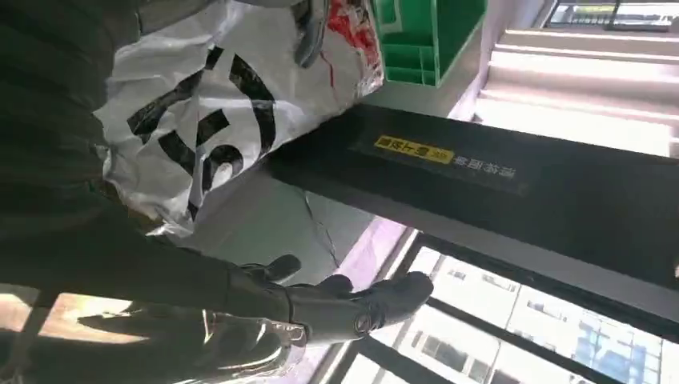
Depth of the spot at (267, 254) from the viewer, in centimetres?
Roughly 55.6 centimeters
Quick one: depth of the spot at (642, 238), in centimetres?
Roughly 27.0 centimeters
I want to know how far the spot at (180, 238) is from the camera. Give it in centimetres.
Roughly 37.2 centimeters
